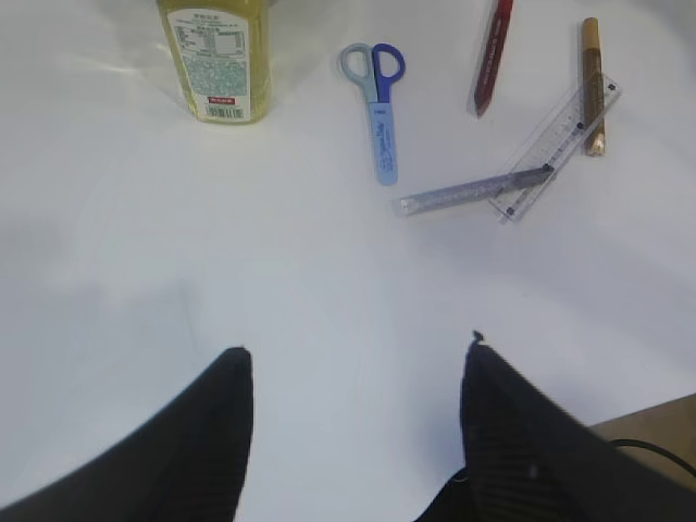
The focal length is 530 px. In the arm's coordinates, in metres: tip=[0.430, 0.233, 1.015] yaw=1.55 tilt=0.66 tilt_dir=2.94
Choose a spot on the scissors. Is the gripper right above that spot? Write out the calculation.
Scissors: at (375, 86)
Spot straight below the gripper: (300, 391)
Error right in the picture ≈ 0.051 m
Error up in the picture ≈ 0.237 m
Picture right, in the arm's axes = (cos(yaw), sin(yaw)) = (cos(1.55), sin(1.55)) = (0.021, 1.000)
Picture up, in the arm's axes = (-sin(yaw), cos(yaw)) = (-1.000, 0.021)
Move = error right × picture right + error up × picture up = 0.051 × (0.021, 1.000) + 0.237 × (-1.000, 0.021) = (-0.236, 0.056) m
New position = tip + move = (0.430, 0.233) + (-0.236, 0.056) = (0.194, 0.289) m
Distance to move = √((-0.236)² + 0.056²) = 0.243 m
Lined up (within 0.02 m)? 0.243 ≥ 0.02, so no
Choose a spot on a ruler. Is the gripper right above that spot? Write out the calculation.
Ruler: at (513, 190)
Spot straight below the gripper: (300, 391)
Error right in the picture ≈ 0.160 m
Error up in the picture ≈ 0.153 m
Picture right, in the arm's axes = (cos(yaw), sin(yaw)) = (cos(1.55), sin(1.55)) = (0.021, 1.000)
Picture up, in the arm's axes = (-sin(yaw), cos(yaw)) = (-1.000, 0.021)
Move = error right × picture right + error up × picture up = 0.160 × (0.021, 1.000) + 0.153 × (-1.000, 0.021) = (-0.150, 0.163) m
New position = tip + move = (0.430, 0.233) + (-0.150, 0.163) = (0.280, 0.396) m
Distance to move = √((-0.150)² + 0.163²) = 0.222 m
Lined up (within 0.02 m)? 0.222 ≥ 0.02, so no
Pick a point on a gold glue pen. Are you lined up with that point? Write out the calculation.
Gold glue pen: at (595, 146)
Spot straight below the gripper: (300, 391)
Error right in the picture ≈ 0.231 m
Error up in the picture ≈ 0.195 m
Picture right, in the arm's axes = (cos(yaw), sin(yaw)) = (cos(1.55), sin(1.55)) = (0.021, 1.000)
Picture up, in the arm's axes = (-sin(yaw), cos(yaw)) = (-1.000, 0.021)
Move = error right × picture right + error up × picture up = 0.231 × (0.021, 1.000) + 0.195 × (-1.000, 0.021) = (-0.190, 0.235) m
New position = tip + move = (0.430, 0.233) + (-0.190, 0.235) = (0.240, 0.468) m
Distance to move = √((-0.190)² + 0.235²) = 0.302 m
Lined up (within 0.02 m)? 0.302 ≥ 0.02, so no
